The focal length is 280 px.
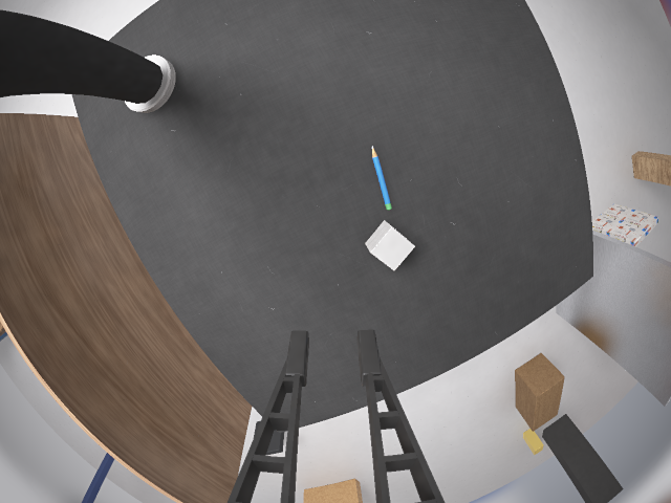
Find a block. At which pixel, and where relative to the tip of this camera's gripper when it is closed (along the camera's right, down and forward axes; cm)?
(389, 245), offset (7.2, -4.6, 23.9)

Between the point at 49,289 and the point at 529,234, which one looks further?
the point at 529,234

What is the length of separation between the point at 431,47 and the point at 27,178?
69.0 centimetres

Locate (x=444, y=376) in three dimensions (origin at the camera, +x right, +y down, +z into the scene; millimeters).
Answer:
(665, 767, 1514)

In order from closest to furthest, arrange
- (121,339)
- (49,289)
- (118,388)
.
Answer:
(49,289)
(118,388)
(121,339)

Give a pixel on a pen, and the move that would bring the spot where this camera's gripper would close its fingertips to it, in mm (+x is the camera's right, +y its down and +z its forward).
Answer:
[381, 180], offset (63, -135, 248)

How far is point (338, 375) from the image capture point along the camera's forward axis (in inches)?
18.95

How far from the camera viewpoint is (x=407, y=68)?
1.082ft

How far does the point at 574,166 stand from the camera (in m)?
0.383

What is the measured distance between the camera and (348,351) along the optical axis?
465 mm

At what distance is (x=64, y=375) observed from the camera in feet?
0.773

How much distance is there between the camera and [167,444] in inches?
13.73

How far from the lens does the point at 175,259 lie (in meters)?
0.395

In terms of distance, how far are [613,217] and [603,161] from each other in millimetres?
362

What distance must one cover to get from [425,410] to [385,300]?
5.298ft

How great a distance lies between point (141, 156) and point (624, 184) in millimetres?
2543

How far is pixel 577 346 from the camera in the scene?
5.258ft

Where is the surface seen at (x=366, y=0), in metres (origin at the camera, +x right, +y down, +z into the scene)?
(0.045, -0.366, 0.291)
